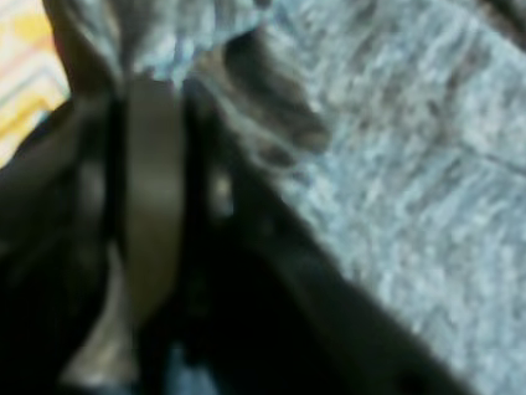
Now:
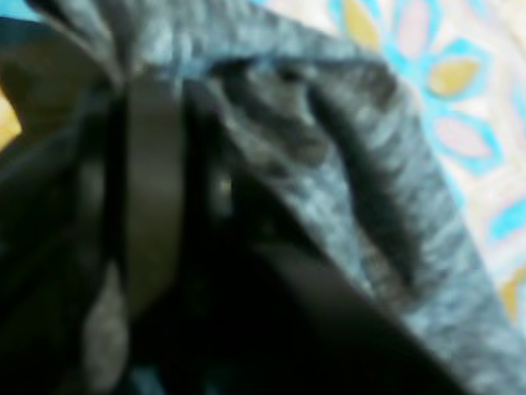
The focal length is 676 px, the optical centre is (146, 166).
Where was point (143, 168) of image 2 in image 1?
moved
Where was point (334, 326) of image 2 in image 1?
on the gripper
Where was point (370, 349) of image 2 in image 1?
on the gripper
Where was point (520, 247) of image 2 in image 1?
out of view
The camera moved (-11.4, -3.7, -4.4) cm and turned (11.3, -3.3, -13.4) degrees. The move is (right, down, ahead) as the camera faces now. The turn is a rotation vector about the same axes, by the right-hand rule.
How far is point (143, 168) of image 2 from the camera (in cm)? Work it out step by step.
Match in image 1: it moved, so can't triangulate
Depth ≈ 9.5 cm
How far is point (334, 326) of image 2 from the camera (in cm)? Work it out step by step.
Match in image 1: it moves with the camera, so can't triangulate
Depth ≈ 6.9 cm
